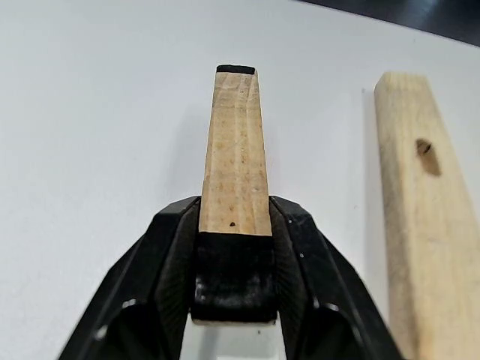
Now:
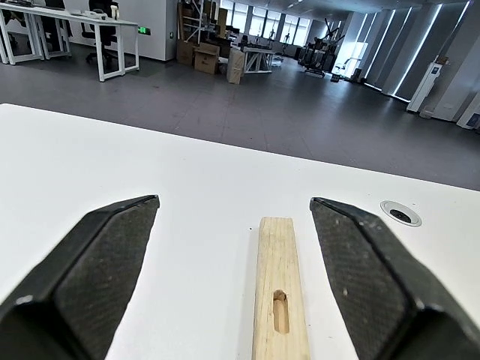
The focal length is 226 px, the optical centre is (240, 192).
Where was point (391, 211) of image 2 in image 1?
out of view
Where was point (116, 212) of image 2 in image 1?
on the gripper
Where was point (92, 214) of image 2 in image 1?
on the gripper
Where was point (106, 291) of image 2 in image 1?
on the gripper
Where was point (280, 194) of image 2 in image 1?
[393, 63]
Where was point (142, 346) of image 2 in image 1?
hidden
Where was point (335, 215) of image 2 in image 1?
on the gripper
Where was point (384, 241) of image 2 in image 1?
on the gripper
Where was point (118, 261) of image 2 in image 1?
on the gripper
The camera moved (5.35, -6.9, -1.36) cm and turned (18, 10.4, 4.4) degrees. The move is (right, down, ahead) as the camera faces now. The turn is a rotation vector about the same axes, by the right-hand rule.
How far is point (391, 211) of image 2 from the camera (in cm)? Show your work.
In image 1: out of view, so can't triangulate
Estimated depth ≈ 34.6 cm
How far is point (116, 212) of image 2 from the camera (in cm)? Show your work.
In image 1: it moves with the camera, so can't triangulate
Estimated depth ≈ 7.0 cm
